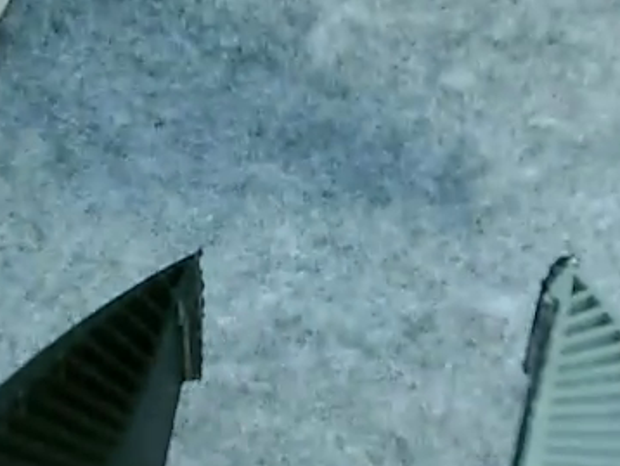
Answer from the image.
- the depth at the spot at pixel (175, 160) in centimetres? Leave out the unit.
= 17.1
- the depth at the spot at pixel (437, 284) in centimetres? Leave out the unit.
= 17.7
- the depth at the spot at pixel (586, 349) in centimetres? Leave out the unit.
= 10.9
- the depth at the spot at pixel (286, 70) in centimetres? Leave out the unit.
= 17.2
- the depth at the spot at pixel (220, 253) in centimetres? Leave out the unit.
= 17.3
